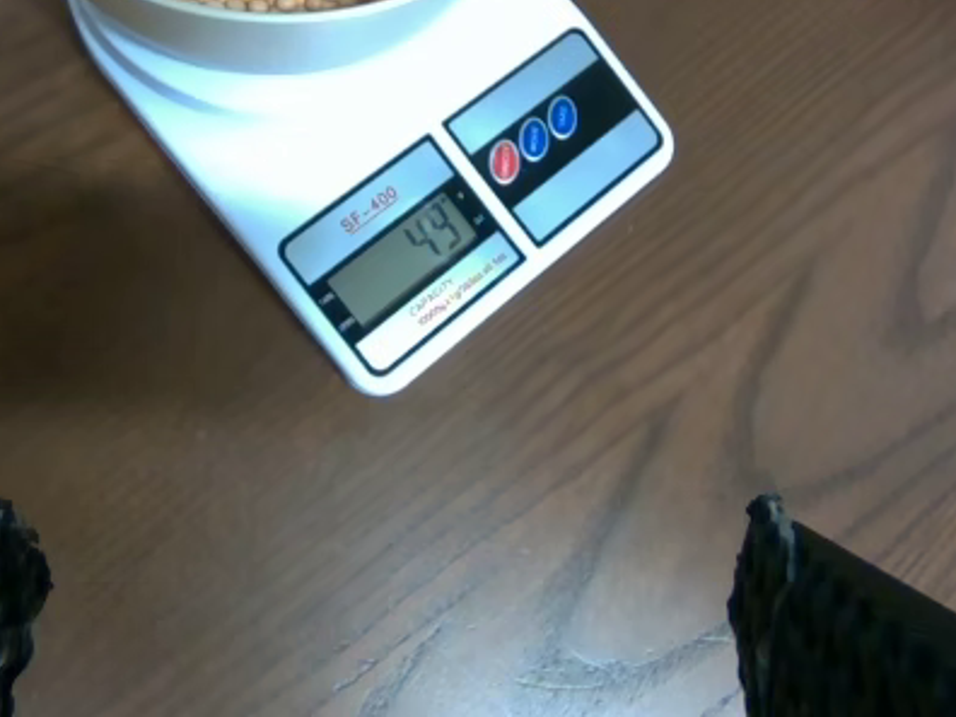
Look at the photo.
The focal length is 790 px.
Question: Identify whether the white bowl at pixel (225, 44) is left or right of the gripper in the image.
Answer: left

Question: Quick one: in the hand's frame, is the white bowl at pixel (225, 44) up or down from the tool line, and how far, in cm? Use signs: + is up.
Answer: 3.8

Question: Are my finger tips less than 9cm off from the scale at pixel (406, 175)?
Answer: Nope

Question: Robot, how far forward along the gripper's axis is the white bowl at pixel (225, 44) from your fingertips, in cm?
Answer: 13.7

